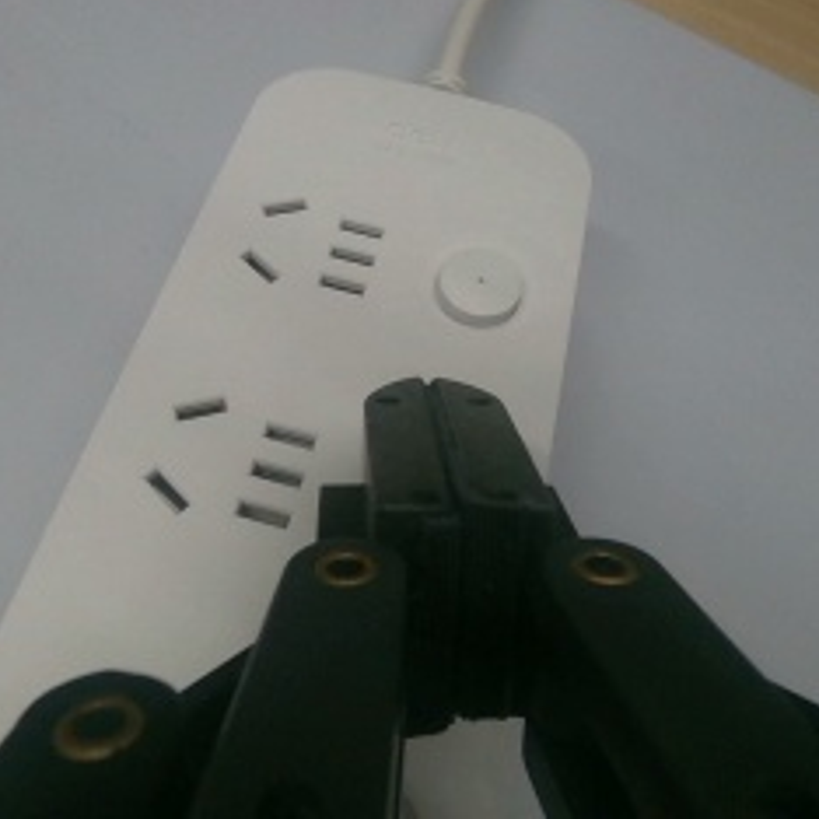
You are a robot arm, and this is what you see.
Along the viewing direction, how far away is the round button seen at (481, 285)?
12.7 cm

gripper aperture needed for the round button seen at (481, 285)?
1.5 cm

